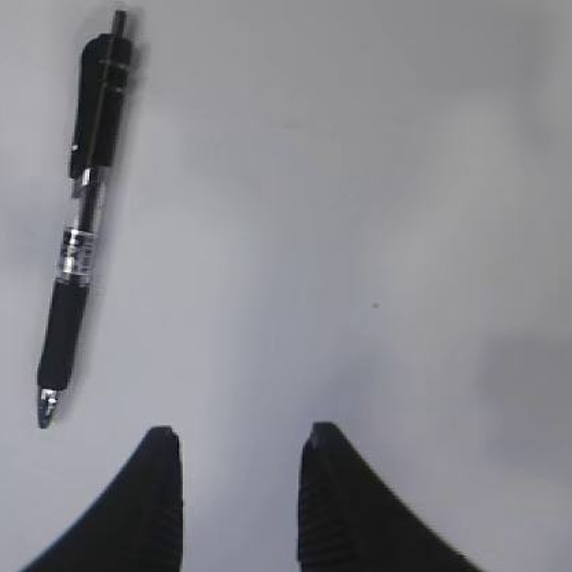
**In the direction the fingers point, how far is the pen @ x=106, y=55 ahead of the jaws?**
0.142m.

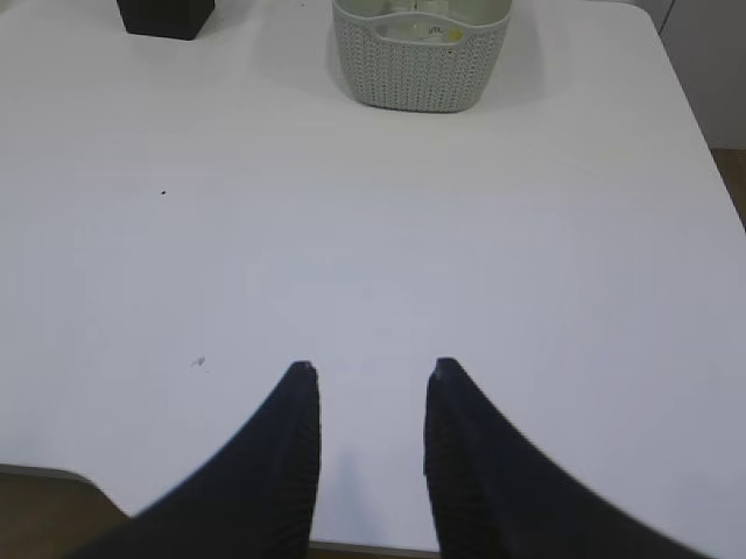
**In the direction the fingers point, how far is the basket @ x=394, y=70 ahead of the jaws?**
0.404m.

